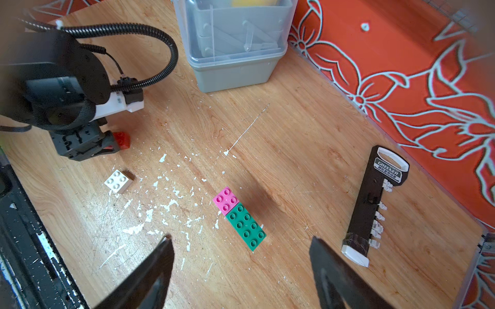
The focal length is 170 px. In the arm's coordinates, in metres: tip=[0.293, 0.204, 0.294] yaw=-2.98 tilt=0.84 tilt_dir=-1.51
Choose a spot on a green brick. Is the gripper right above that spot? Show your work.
Green brick: at (239, 218)
Where the gripper would land: (226, 229)
Error right in the image ~ 0.016 m
Error up in the image ~ 0.019 m
Image right, in the arm's axes = (cos(yaw), sin(yaw)) = (cos(-2.98), sin(-2.98)) = (-0.987, -0.161)
Image up, in the arm's axes = (-sin(yaw), cos(yaw)) = (0.161, -0.987)
Move = error right * image right + error up * image up = 0.016 * (-0.987, -0.161) + 0.019 * (0.161, -0.987) = (-0.013, -0.021) m
Goal = tip + move = (0.293, 0.204) + (-0.013, -0.021) = (0.280, 0.183) m
Distance to move = sqrt((-0.013)**2 + (-0.021)**2) = 0.025 m
Lined up (within 0.02 m)? 0.025 >= 0.02, so no
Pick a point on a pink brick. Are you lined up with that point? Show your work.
Pink brick: at (225, 200)
Where the gripper would land: (226, 229)
Error right in the image ~ -0.007 m
Error up in the image ~ 0.044 m
Image right, in the arm's axes = (cos(yaw), sin(yaw)) = (cos(-2.98), sin(-2.98)) = (-0.987, -0.161)
Image up, in the arm's axes = (-sin(yaw), cos(yaw)) = (0.161, -0.987)
Move = error right * image right + error up * image up = -0.007 * (-0.987, -0.161) + 0.044 * (0.161, -0.987) = (0.014, -0.042) m
Goal = tip + move = (0.293, 0.204) + (0.014, -0.042) = (0.307, 0.162) m
Distance to move = sqrt(0.014**2 + (-0.042)**2) = 0.044 m
Lined up (within 0.02 m)? 0.044 >= 0.02, so no
